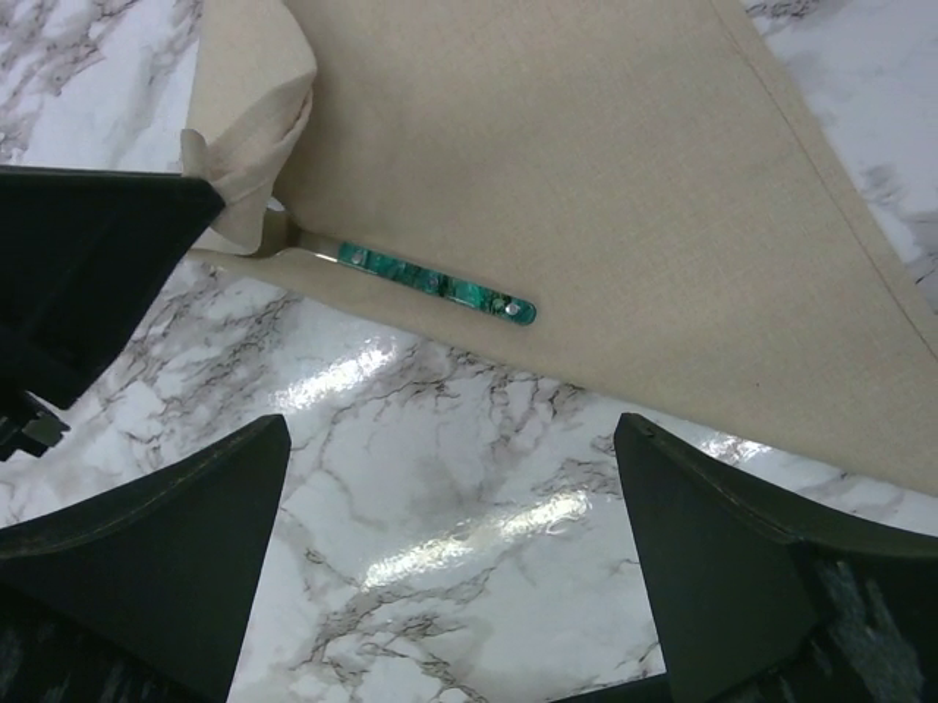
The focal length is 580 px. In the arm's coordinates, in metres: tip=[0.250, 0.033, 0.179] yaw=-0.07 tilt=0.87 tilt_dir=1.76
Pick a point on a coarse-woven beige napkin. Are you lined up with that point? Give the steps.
Coarse-woven beige napkin: at (613, 161)
Where the gripper would land if lowered vertically: (551, 379)
Gap right in the image ~ 0.033 m
Gap up in the image ~ 0.111 m
Image right, in the arm's axes = (cos(yaw), sin(yaw)) = (cos(-0.07), sin(-0.07)) = (0.998, -0.070)
Image up, in the arm's axes = (-sin(yaw), cos(yaw)) = (0.070, 0.998)
Move = gap right * image right + gap up * image up = 0.033 * (0.998, -0.070) + 0.111 * (0.070, 0.998) = (0.041, 0.108) m
Target = tip + move = (0.250, 0.033) + (0.041, 0.108) = (0.291, 0.141) m
Distance to move = sqrt(0.041**2 + 0.108**2) = 0.116 m
Lined up (within 0.02 m)? 0.116 >= 0.02, so no
